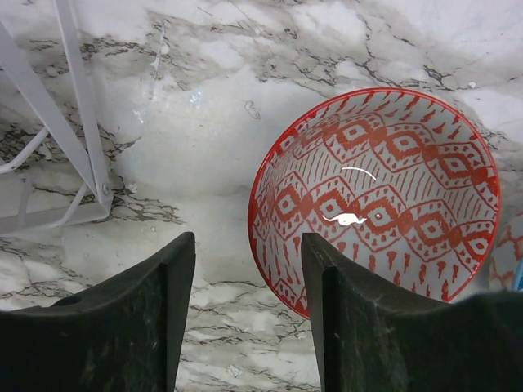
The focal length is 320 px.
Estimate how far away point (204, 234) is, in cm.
20.8
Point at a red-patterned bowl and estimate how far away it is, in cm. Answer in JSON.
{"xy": [384, 188], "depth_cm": 19.2}
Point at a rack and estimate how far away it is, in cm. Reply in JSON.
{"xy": [88, 122], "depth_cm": 18.3}
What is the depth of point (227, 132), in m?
0.19
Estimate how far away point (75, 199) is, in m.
0.17
